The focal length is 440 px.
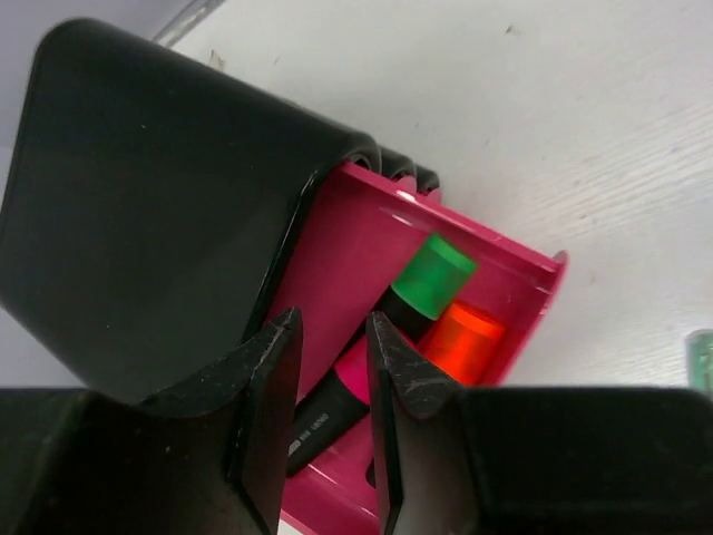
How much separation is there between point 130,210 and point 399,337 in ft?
0.524

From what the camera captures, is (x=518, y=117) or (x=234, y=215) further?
(x=518, y=117)

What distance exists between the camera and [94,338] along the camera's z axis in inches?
9.16

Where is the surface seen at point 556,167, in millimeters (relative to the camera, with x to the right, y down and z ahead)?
(142, -71, 295)

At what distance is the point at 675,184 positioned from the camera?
10.54 inches

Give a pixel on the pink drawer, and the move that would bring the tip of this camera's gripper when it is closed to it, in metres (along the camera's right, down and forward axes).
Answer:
(524, 279), offset (0.081, -0.014, 0.038)

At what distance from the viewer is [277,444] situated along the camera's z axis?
104mm

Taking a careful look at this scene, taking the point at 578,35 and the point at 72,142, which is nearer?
the point at 72,142

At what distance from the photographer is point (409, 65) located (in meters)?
0.334

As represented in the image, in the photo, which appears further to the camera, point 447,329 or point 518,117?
point 518,117

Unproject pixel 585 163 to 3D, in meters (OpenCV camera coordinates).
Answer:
(0.158, -0.072, 0.288)

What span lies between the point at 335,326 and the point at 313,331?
1.3 centimetres

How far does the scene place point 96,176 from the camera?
220 mm

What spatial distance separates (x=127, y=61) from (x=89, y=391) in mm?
231

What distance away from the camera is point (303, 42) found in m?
0.372

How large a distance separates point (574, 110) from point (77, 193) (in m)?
0.306

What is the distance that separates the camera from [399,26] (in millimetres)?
335

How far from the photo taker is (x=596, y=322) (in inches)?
11.45
